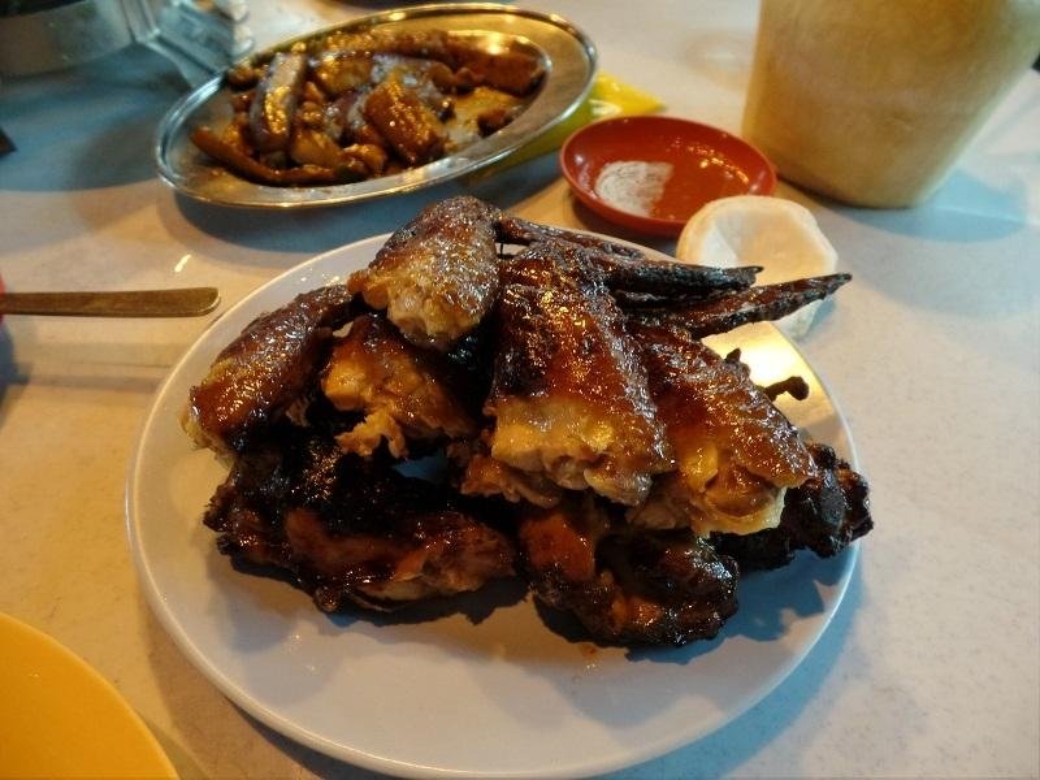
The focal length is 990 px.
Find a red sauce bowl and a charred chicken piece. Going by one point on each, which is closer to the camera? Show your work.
Red sauce bowl: at (659, 150), depth ≈ 49.0 cm
Charred chicken piece: at (350, 527), depth ≈ 28.6 cm
Depths: 28.6 < 49.0
Answer: charred chicken piece
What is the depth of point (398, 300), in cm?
28.1
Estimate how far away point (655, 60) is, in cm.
60.5
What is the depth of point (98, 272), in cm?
44.3
